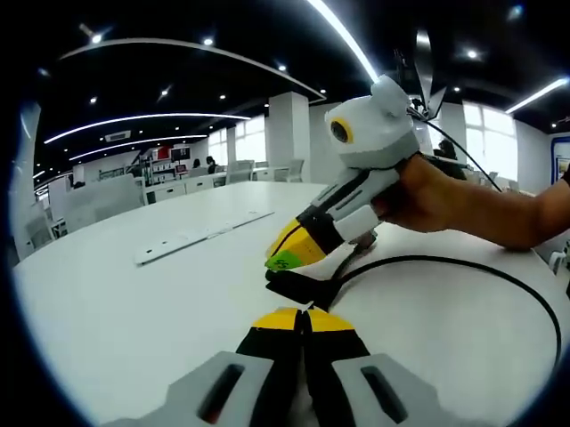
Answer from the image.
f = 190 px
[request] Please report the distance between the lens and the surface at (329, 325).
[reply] 8.4 cm
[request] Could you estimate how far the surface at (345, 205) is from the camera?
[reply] 14.4 cm
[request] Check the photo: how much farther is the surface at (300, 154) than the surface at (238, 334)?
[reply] 414.4 cm
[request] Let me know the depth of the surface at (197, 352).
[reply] 8.7 cm
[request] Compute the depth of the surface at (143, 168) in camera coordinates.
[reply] 378.8 cm
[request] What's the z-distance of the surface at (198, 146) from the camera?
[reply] 576.3 cm
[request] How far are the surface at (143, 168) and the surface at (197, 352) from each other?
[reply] 583.2 cm
